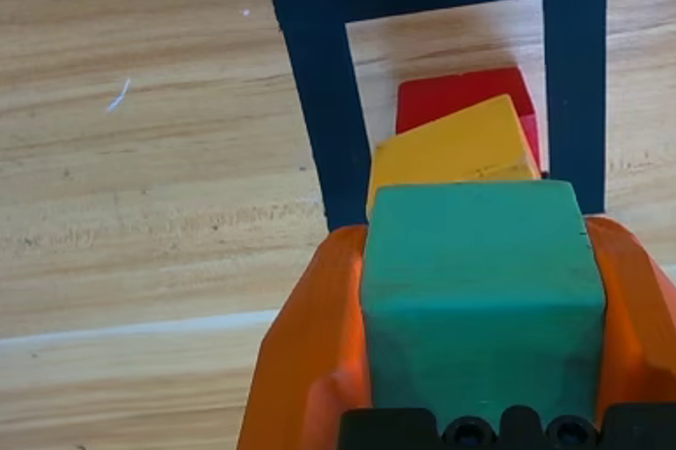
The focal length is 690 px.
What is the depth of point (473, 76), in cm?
22.4
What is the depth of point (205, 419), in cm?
30.7
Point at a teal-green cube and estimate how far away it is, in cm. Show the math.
Pixel: (480, 275)
Opposite edges: (363, 308), (605, 300)
Apparent span = sqrt((605 - 363)^2 + (308 - 300)^2) = 242 px
Actual span: about 3.8 cm
Depth = focal length * actual span / apparent span = 690 * 3.8 / 242 = 10.8 cm
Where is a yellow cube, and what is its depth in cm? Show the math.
Pixel: (477, 144)
Opposite edges: (371, 168), (525, 135)
Apparent span = sqrt((525 - 371)^2 + (168 - 135)^2) = 157 px
Actual span: about 3.9 cm
Depth = focal length * actual span / apparent span = 690 * 3.9 / 157 = 17.1 cm
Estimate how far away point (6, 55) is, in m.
0.220
